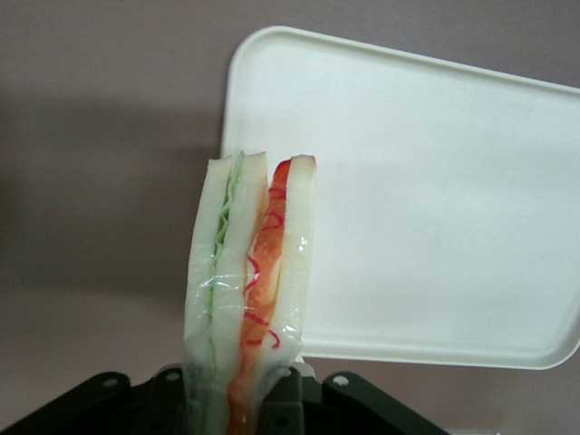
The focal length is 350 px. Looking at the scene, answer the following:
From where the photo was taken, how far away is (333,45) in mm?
245

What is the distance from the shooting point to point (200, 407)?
0.353 feet

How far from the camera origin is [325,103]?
0.848ft

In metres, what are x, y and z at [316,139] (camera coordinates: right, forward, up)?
(0.018, 0.267, 0.063)

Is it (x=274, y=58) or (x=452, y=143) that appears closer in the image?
(x=274, y=58)

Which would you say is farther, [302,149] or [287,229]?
[302,149]

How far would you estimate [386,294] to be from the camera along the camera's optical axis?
1.058 ft

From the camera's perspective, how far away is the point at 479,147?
0.28 meters

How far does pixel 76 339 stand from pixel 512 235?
40.2 centimetres

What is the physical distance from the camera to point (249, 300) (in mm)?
114

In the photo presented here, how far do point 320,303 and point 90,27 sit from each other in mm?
271

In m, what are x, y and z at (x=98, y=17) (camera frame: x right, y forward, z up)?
(-0.127, 0.228, 0.134)

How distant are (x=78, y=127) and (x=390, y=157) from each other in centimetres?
23.3

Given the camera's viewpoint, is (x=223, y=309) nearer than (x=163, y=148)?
Yes

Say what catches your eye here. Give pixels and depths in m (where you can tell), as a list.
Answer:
- tray [436, 198]: 0.293 m
- clear-wrapped sandwich [250, 291]

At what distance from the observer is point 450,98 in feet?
0.87

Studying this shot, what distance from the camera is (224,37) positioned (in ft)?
0.79

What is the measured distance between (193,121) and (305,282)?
0.18 meters
